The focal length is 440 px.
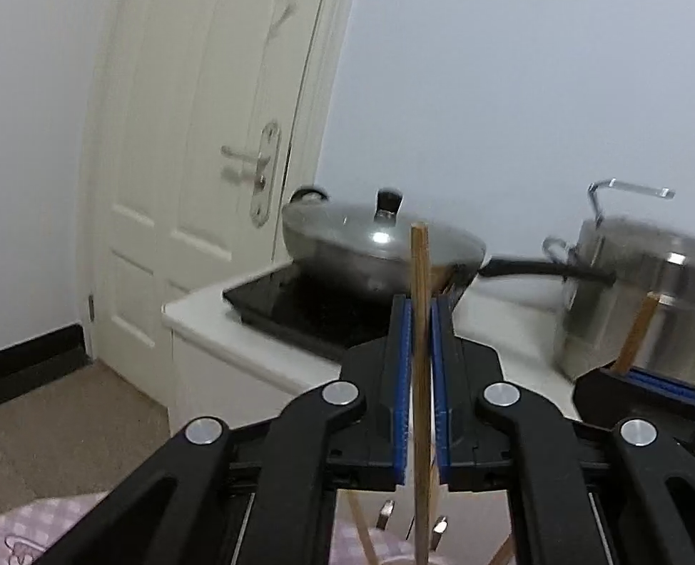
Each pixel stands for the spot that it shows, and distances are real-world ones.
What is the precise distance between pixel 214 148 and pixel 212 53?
0.253 m

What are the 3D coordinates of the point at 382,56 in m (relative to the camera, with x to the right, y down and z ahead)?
(0.064, -0.471, 0.839)

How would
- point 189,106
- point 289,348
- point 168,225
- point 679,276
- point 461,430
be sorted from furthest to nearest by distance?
point 168,225 → point 189,106 → point 289,348 → point 679,276 → point 461,430

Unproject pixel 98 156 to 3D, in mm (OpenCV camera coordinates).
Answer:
(-878, -380, 1307)

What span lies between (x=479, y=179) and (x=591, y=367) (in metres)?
0.452

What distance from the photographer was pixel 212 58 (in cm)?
101.7

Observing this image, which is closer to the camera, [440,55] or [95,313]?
[440,55]

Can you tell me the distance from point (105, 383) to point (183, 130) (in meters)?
1.000

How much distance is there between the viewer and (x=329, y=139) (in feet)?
3.075

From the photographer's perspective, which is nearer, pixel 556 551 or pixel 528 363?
pixel 556 551

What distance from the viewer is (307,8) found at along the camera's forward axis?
871mm

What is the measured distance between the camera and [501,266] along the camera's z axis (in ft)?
1.701

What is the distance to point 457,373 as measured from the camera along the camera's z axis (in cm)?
8.9

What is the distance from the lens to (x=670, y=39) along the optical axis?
0.588 metres

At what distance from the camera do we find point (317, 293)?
2.133ft

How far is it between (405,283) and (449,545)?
1.167 feet

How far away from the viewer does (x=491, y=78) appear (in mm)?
763
